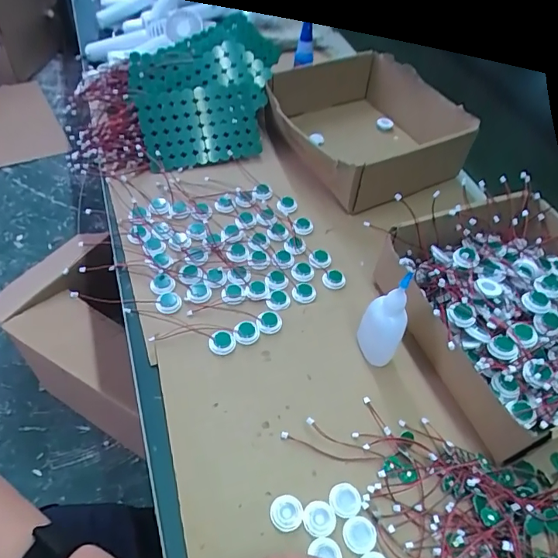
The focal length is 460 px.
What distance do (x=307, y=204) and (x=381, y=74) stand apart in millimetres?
274

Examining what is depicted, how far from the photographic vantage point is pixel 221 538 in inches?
12.45

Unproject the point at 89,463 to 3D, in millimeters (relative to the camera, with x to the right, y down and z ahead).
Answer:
(-424, 413, 1032)

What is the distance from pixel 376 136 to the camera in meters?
0.64

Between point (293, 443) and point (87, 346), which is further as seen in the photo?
point (87, 346)

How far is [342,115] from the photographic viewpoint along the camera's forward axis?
66.4cm

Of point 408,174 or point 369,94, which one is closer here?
point 408,174

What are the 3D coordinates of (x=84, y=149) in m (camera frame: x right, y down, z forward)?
(-0.232, -0.155, 0.550)

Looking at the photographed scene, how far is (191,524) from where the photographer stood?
1.057 feet

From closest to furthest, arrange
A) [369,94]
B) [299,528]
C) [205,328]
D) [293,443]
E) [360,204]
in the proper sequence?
[299,528], [293,443], [205,328], [360,204], [369,94]

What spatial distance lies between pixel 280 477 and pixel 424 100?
0.48 metres

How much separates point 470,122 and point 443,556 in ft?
1.49

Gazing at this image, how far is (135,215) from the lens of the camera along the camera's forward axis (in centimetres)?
49.3

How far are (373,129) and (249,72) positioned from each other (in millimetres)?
185

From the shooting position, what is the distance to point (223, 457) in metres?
0.35

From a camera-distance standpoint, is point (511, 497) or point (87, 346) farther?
point (87, 346)

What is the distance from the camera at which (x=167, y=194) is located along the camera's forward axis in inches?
20.41

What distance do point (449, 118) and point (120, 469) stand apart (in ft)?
3.15

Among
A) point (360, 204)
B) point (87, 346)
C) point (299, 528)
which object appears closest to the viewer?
point (299, 528)

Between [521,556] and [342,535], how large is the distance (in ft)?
0.40

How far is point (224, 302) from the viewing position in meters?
0.43

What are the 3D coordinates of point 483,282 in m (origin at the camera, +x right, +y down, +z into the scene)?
(0.178, 0.003, 0.402)

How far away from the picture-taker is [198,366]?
0.39 m
